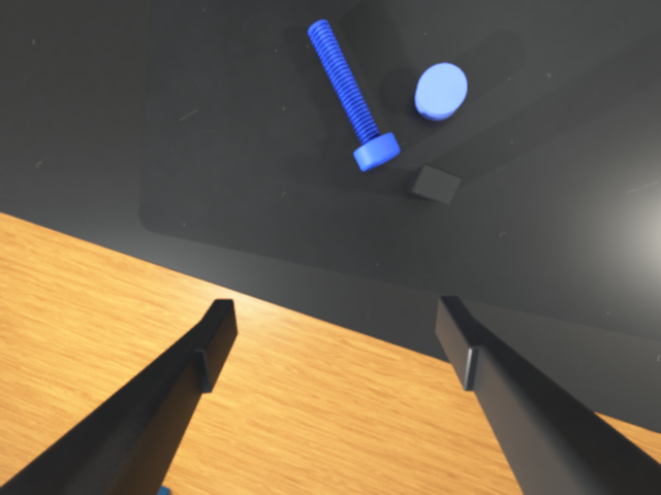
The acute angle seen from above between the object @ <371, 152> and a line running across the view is 63 degrees.
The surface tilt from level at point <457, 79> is 0 degrees.
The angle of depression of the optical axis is 76 degrees.
